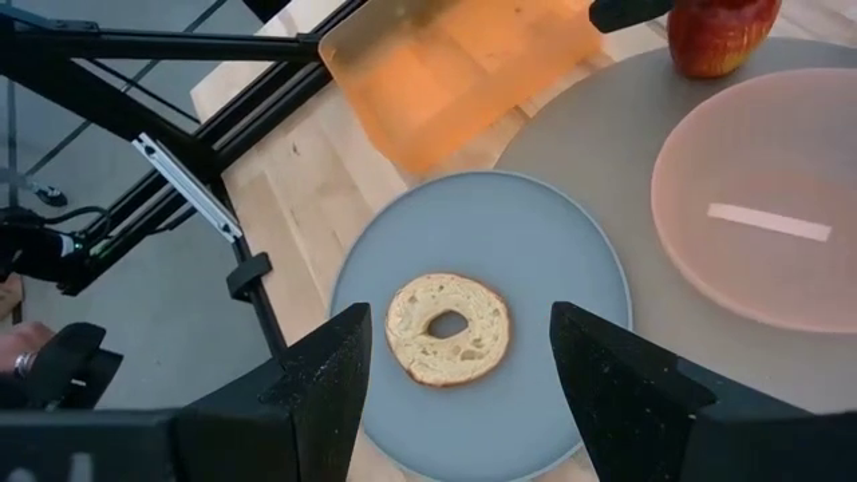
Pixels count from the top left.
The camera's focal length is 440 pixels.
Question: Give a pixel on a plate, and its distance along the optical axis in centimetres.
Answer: (563,255), 36 centimeters

